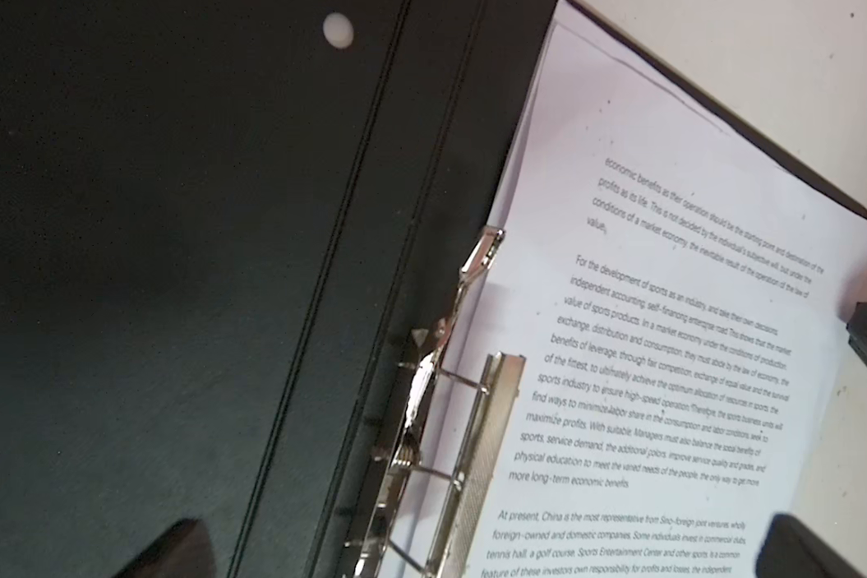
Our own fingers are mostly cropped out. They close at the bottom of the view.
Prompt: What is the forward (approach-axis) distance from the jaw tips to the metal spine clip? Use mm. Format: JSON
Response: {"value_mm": 52}

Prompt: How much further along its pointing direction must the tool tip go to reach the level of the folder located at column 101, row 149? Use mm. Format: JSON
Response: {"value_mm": 55}

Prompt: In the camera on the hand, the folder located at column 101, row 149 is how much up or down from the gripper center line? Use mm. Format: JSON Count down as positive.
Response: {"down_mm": -51}

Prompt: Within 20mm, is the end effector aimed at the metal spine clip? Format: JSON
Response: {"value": false}

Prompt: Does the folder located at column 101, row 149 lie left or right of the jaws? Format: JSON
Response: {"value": "left"}

